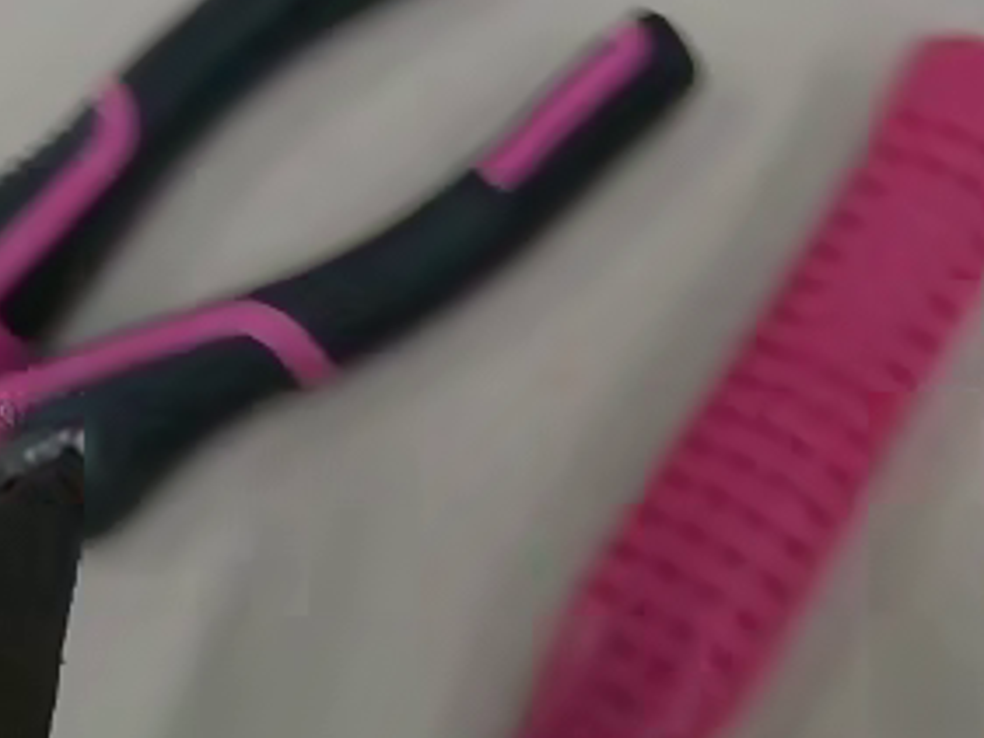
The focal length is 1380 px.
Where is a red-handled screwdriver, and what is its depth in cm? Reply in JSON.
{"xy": [681, 617], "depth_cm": 14.3}
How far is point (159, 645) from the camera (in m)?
0.16
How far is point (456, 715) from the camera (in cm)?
15.5
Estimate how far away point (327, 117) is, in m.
0.18
